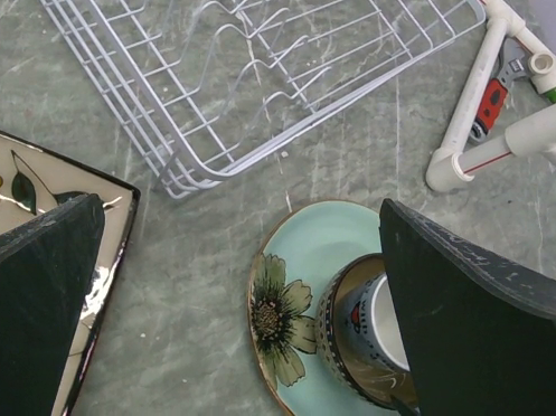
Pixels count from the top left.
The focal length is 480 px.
The distance separating the pale green round plate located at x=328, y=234 from the fingertips is 0.31 metres.
Right now, the brown bowl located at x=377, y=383 is 0.26 metres from the gripper tips.
